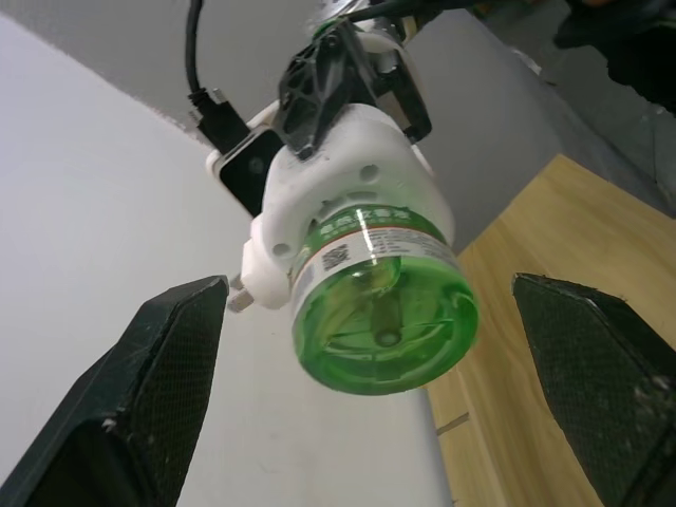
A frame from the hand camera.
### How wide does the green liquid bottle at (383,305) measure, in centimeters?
4.4

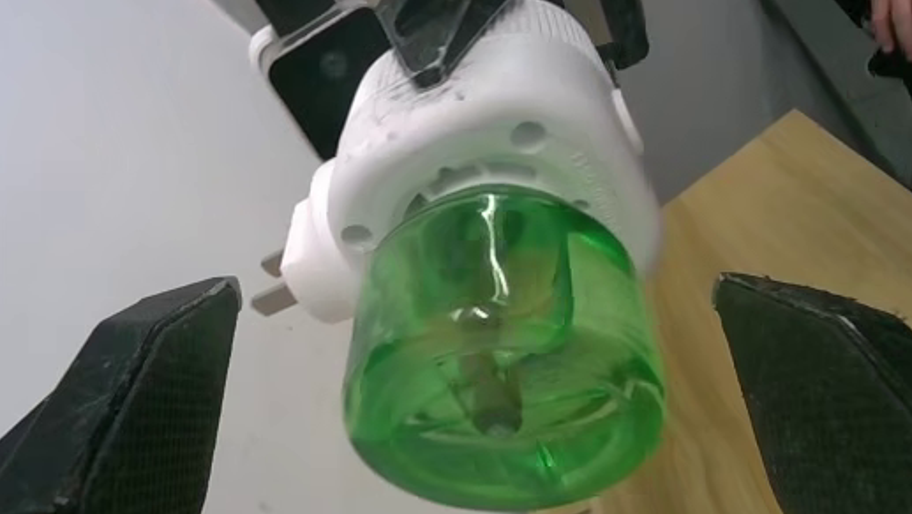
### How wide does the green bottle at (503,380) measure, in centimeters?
4.1

